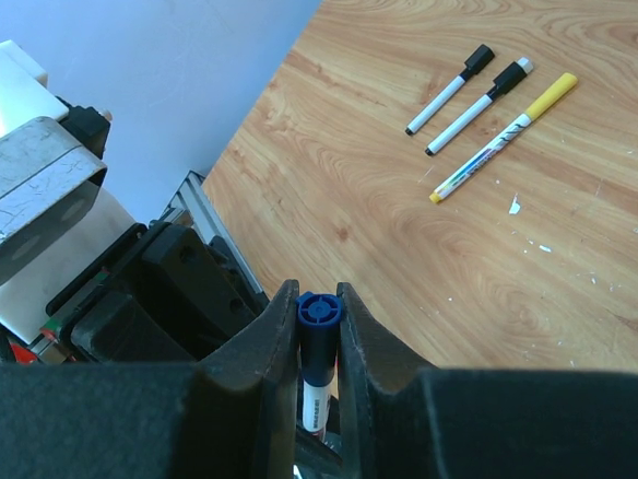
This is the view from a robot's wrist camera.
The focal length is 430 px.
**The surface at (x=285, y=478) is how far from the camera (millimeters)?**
77 millimeters

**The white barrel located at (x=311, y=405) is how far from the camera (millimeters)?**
156 millimeters

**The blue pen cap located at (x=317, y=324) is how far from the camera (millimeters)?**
116 millimeters

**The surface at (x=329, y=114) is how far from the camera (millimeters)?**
533 millimeters

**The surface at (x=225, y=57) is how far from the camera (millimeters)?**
682 millimeters

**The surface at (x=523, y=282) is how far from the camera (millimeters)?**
299 millimeters

